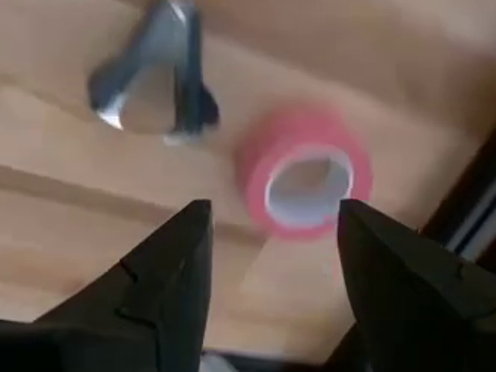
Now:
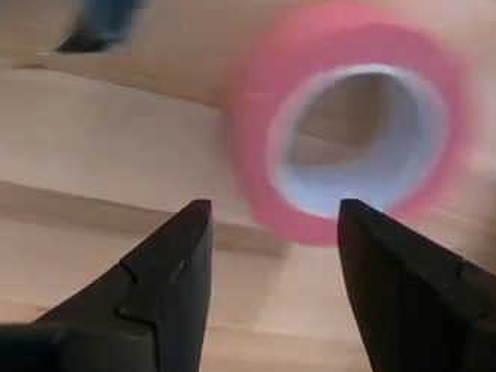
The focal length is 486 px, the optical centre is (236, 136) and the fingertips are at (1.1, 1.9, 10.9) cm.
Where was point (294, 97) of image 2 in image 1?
[277, 163]
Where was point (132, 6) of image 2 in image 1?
[212, 123]
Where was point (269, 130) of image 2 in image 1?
[267, 178]
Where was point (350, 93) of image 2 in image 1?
[307, 159]
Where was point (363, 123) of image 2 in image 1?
[314, 177]
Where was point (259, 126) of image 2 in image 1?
[260, 175]
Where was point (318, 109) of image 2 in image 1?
[292, 169]
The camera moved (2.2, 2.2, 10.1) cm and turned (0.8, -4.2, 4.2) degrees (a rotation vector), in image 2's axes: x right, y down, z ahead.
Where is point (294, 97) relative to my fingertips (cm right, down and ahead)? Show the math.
Match in image 1: (277, 163)
Lens distortion: small
With the camera's turn undone = (277, 163) rotated by (-0.8, 4.2, -4.2) degrees = (315, 166)
Shift in y = 166 - 97 = 69 px
Pixels from centre = 166 - 136 = 30 px
Depth = (focal length * move down - pixels from centre * move ahead) / shift = (486 * 2.2 - 30 * 10.1) / 69 = (1069.2 - 303) / 69 = 766.2 / 69 = 11.1 cm
Right of the camera = (x - centre x) * depth / focal length = (294 - 236) * 11.1 / 486 = 1.3 cm
Down from the camera = (y - centre y) * depth / focal length = (97 - 136) * 11.1 / 486 = -0.9 cm
Offset = (right, down, depth) - fingertips = (1.3, -0.9, 11.1) - (1.1, 1.9, 10.9) = (0.2, -2.8, 0.2) cm
Would closing now pinch that exact spot? no
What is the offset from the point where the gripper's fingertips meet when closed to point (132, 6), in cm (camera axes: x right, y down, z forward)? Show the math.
Match in image 1: (212, 123)
Lens distortion: small
With the camera's turn undone = (212, 123) rotated by (-0.8, 4.2, -4.2) degrees = (247, 130)
Shift in y = 130 - 6 = 124 px
Pixels from centre = 130 - 136 = -6 px
Depth = (focal length * move down - pixels from centre * move ahead) / shift = (486 * 2.2 - (-6) * 10.1) / 124 = (1069.2 - (-60.6)) / 124 = 1129.8 / 124 = 9.1 cm
Right of the camera = (x - centre x) * depth / focal length = (132 - 236) * 9.1 / 486 = -1.9 cm
Down from the camera = (y - centre y) * depth / focal length = (6 - 136) * 9.1 / 486 = -2.4 cm
Offset = (right, down, depth) - fingertips = (-1.9, -2.4, 9.1) - (1.1, 1.9, 10.9) = (-3.0, -4.3, -1.8) cm
Would closing now pinch that exact spot? no
